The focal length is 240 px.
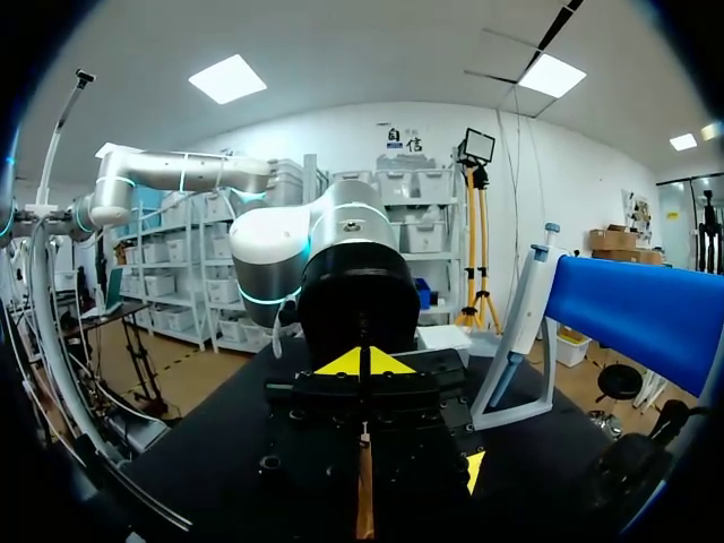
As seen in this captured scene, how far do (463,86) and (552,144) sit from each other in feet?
4.730

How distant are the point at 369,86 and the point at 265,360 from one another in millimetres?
2461

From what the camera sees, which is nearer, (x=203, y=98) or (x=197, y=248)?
(x=203, y=98)

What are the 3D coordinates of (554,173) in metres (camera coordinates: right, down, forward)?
(2.302, -1.115, 2.090)

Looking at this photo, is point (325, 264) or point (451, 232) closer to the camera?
point (325, 264)

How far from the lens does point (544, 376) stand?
27.1 cm

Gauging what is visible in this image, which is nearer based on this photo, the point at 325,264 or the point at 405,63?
the point at 325,264

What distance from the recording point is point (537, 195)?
2.142 meters

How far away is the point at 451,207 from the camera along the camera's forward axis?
2.061 m

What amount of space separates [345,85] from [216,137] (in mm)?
1859

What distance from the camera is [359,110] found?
7.307ft

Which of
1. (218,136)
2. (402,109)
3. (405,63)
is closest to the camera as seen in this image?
(405,63)

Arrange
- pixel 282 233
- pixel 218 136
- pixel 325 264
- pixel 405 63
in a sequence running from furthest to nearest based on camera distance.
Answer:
pixel 218 136 → pixel 405 63 → pixel 282 233 → pixel 325 264

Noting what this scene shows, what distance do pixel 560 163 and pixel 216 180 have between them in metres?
3.403

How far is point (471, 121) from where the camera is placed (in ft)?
7.013

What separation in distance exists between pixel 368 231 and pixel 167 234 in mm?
3623

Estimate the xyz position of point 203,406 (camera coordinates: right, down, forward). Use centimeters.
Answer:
(-30.9, 26.8, 31.0)

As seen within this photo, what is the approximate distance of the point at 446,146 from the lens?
86.19 inches

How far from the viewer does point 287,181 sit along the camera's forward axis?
1.867 meters

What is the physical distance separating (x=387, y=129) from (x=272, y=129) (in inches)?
52.82

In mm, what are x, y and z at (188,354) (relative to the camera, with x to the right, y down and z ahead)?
(-1884, 949, 1865)

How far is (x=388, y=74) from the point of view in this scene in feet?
5.571

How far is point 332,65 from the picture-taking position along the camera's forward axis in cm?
152.8
